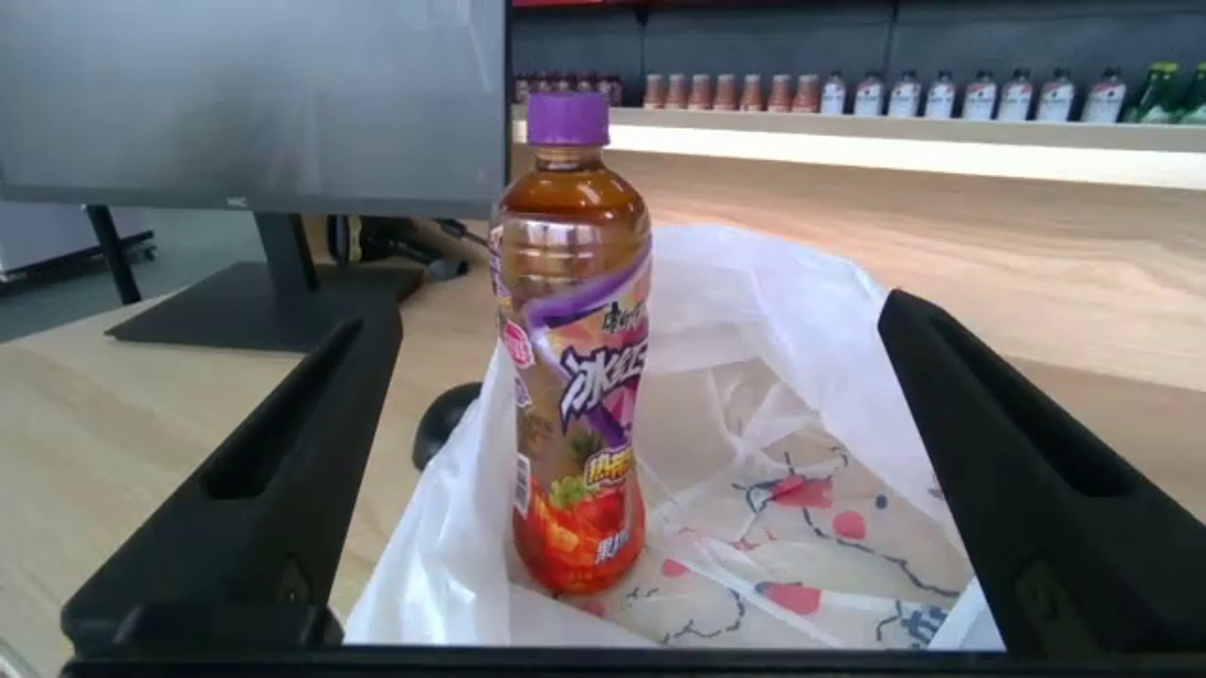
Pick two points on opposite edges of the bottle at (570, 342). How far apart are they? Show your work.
Real size ≈ 5.8 cm
Edge pixels: (504, 342), (647, 342)
Size in pixels = 647 - 504 = 143 px
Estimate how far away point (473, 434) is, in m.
0.277
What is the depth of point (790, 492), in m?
0.355
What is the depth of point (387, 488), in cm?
37.2
